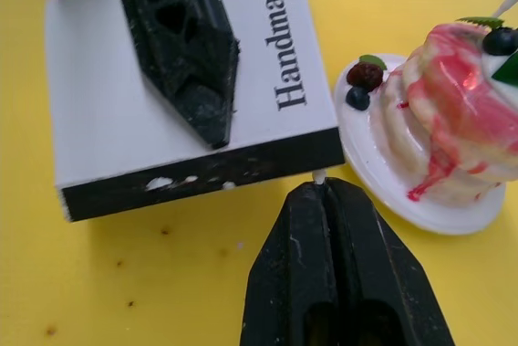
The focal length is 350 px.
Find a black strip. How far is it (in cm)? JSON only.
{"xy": [306, 152], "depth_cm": 10.1}
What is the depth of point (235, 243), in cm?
15.0
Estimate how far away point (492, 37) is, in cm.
15.6
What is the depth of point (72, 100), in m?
0.102
